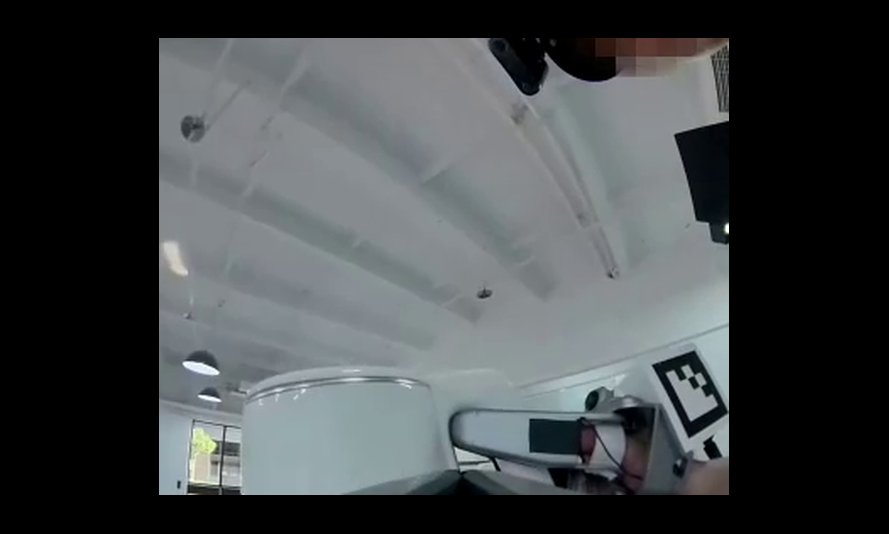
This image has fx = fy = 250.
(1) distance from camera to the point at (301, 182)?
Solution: Roughly 2.80 m.
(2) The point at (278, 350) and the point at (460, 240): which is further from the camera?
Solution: I think the point at (278, 350).
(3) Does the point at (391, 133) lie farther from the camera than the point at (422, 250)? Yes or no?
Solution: no
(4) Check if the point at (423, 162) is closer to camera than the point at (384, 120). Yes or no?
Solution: no
